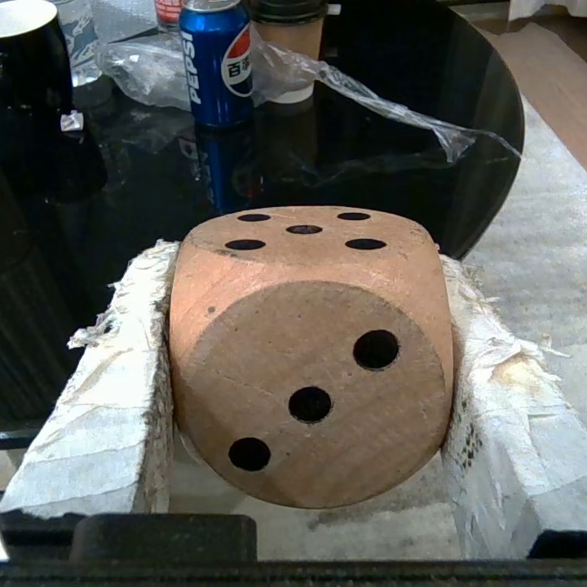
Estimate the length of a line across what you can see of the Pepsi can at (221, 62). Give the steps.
True size ≈ 6.2 cm
Edge pixels: (185, 64), (249, 61)
Size in pixels = √((249 - 185)² + (64 - 61)²) = 64 px
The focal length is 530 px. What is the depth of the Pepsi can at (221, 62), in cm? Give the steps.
Depth = focal length · true size / size in pixels = 530 · 6.2 / 64 = 51.3 cm
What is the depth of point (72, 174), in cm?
50.7
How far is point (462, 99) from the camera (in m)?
0.555
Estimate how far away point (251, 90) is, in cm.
53.3
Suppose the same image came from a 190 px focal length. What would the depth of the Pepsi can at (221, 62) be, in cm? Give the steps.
Depth = focal length · true size / size in pixels = 190 · 6.2 / 64 = 18.4 cm
